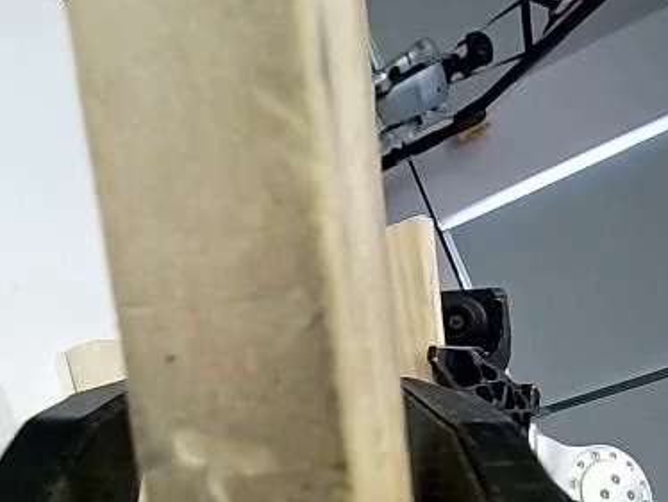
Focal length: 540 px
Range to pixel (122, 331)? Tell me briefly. Pixel (122, 331) sits 6 cm from the camera.
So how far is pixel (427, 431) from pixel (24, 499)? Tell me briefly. distance from pixel (427, 431) to pixel (24, 499) is roughly 5 cm
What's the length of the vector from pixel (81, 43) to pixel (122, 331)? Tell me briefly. The actual distance between pixel (81, 43) and pixel (122, 331) is close to 3 cm.
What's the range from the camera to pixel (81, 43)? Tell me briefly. Pixel (81, 43) appears at a camera distance of 6 cm.
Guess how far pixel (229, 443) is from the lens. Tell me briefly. In this image, the depth of pixel (229, 443) is roughly 5 cm.
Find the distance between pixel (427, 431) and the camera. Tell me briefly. In camera coordinates, pixel (427, 431) has a depth of 7 cm.
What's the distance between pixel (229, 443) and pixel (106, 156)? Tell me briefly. Between pixel (229, 443) and pixel (106, 156), the distance is 3 cm.
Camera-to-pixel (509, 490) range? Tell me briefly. The estimated depth of pixel (509, 490) from the camera is 6 cm.
